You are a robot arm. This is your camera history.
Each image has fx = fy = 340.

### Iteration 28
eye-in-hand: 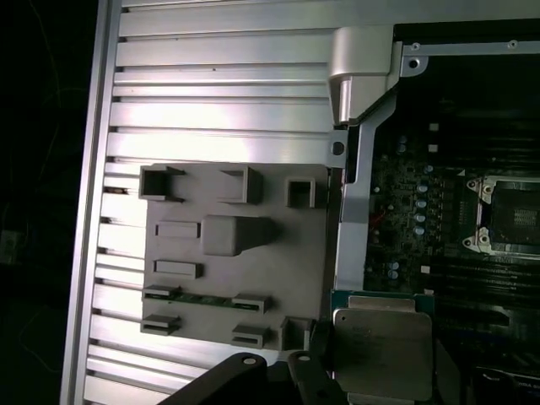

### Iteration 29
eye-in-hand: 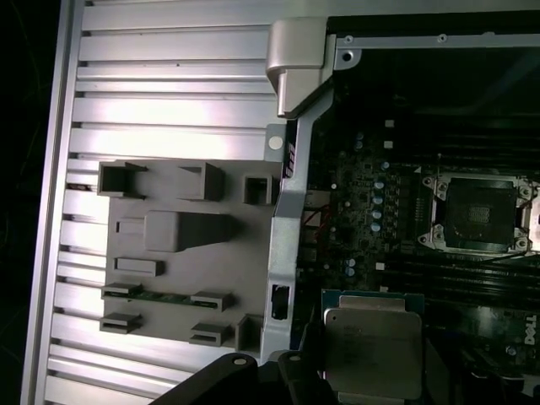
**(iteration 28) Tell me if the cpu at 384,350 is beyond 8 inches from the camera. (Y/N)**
N.


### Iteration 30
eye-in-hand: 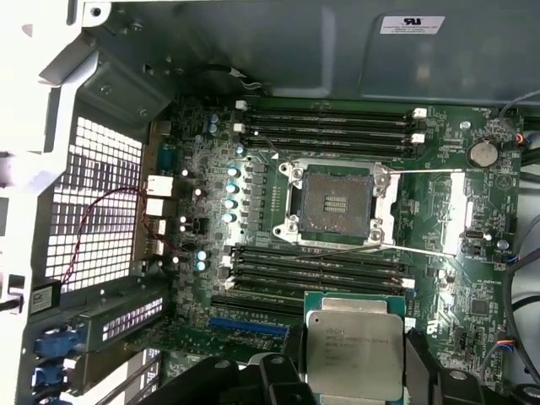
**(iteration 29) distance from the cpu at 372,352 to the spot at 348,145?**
Around 8.5 inches.

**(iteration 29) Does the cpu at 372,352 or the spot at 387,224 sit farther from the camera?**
The spot at 387,224.

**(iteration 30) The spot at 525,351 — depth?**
Around 8.7 inches.

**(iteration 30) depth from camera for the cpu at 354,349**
Around 5.5 inches.

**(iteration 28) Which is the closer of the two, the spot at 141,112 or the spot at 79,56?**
The spot at 141,112.

